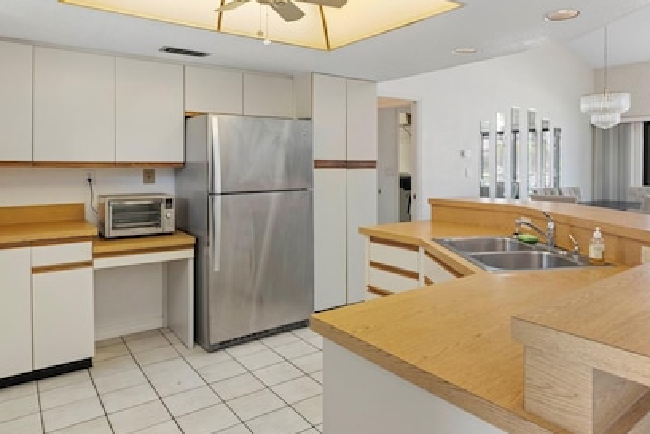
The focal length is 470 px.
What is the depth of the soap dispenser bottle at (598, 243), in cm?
219.7
